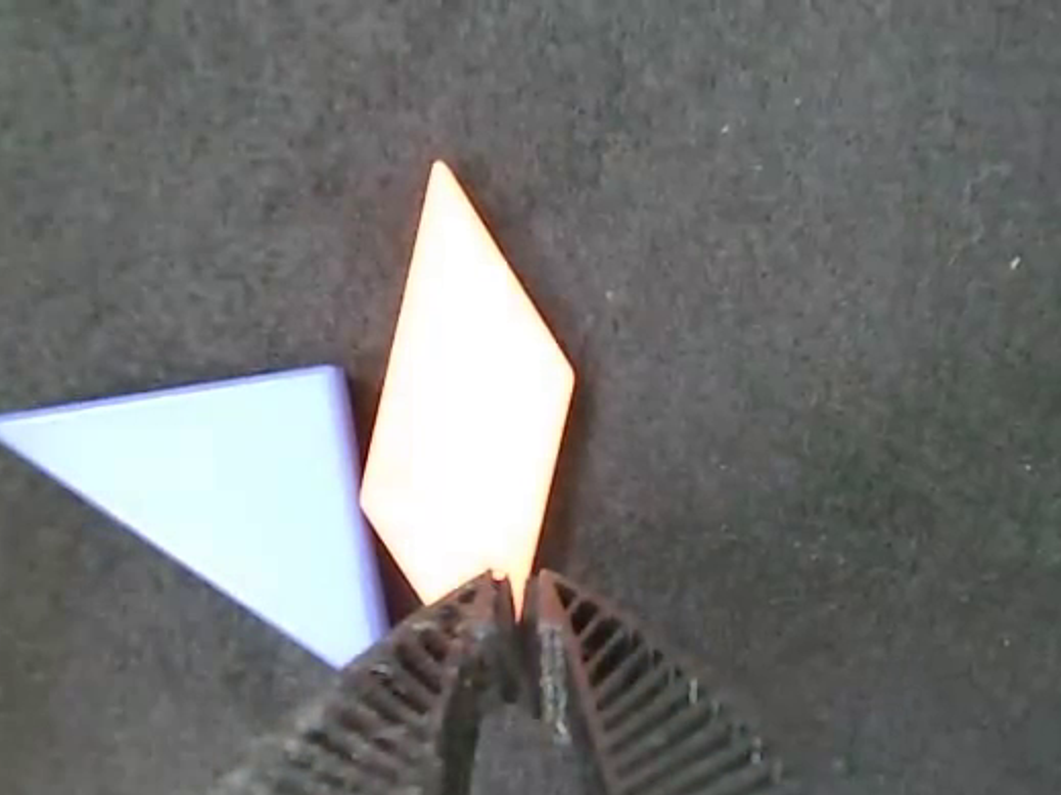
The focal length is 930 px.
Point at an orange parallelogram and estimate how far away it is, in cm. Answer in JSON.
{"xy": [479, 377], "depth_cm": 13.3}
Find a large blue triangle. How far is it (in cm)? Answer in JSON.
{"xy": [234, 475], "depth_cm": 13.2}
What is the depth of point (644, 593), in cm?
14.3
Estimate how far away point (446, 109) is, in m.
0.135
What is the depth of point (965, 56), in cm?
14.0
